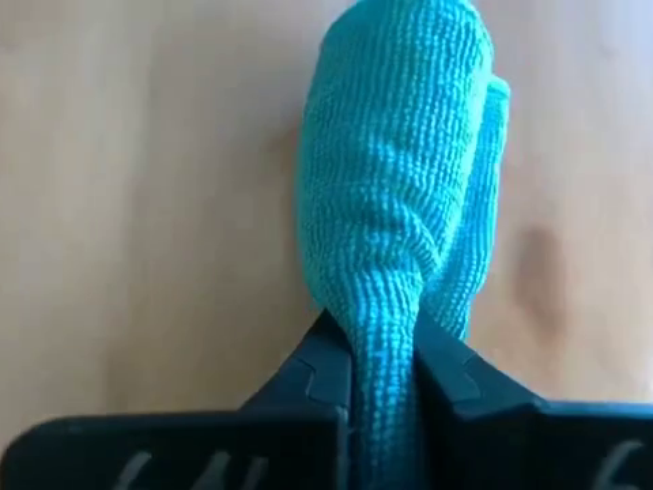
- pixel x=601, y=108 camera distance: 5.6 in
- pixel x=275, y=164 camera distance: 4.7 in
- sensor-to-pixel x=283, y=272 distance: 4.5 in
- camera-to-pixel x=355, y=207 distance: 3.5 in
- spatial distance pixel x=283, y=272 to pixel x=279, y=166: 1.1 in
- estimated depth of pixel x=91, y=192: 4.3 in
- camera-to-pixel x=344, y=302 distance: 3.2 in
